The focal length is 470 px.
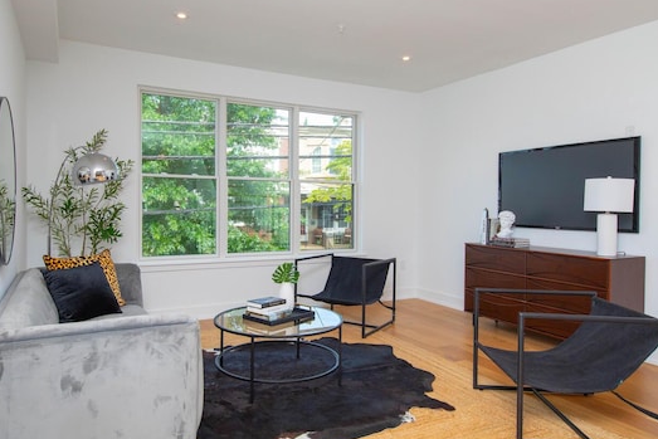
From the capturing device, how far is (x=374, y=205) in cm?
600

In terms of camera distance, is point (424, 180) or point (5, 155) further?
point (424, 180)

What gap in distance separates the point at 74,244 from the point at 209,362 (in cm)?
179

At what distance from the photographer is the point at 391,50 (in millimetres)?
4549

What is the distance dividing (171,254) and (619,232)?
13.5ft

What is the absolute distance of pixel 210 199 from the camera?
4980 mm

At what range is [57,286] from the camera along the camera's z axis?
2.97 meters

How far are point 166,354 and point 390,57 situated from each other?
377 centimetres

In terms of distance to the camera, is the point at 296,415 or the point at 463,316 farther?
the point at 463,316

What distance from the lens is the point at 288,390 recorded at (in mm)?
3068

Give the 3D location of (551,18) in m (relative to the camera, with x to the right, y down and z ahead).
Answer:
(1.74, -1.58, 3.80)

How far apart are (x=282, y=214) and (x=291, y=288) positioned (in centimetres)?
211

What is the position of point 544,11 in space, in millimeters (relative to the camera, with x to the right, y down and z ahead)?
(1626, -1576, 3680)

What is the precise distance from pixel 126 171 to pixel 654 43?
4.63m

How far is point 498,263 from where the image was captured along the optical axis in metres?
4.67

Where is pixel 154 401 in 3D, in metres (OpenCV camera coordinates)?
(-0.72, 0.75, 1.93)

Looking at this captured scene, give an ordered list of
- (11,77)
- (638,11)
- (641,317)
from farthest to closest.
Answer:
(638,11), (11,77), (641,317)

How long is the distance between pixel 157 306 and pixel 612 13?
15.3ft

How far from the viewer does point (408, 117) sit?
245 inches

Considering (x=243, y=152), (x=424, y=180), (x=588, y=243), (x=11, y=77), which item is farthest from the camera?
(x=424, y=180)

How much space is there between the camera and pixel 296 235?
5552 millimetres

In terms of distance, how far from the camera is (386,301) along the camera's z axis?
19.7 feet

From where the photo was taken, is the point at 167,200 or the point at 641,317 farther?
the point at 167,200
